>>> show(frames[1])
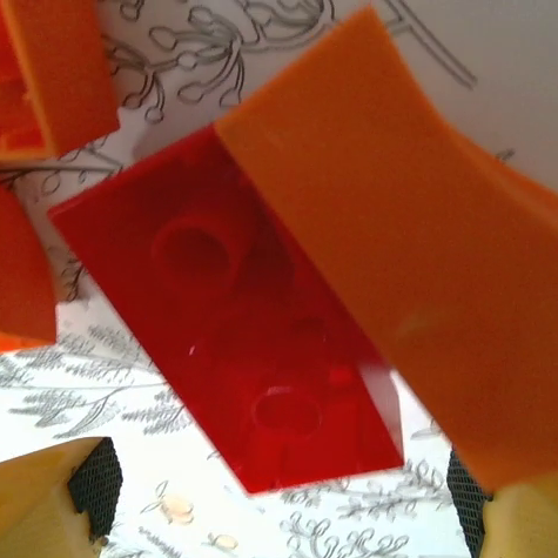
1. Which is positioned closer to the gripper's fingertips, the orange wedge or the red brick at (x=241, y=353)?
The red brick.
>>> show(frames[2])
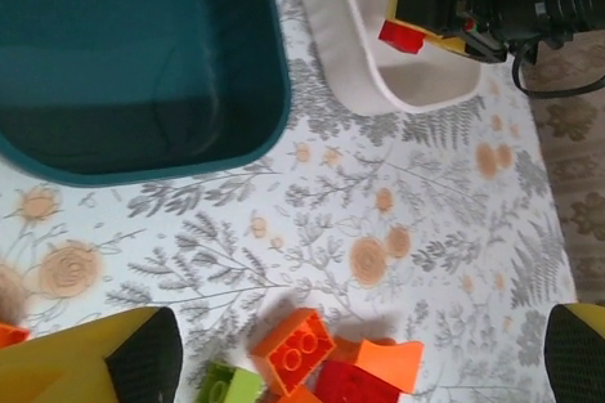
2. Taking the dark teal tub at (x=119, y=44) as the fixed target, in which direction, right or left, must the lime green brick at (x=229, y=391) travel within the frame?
Left.
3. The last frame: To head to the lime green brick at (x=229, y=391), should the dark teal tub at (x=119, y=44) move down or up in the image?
Down.
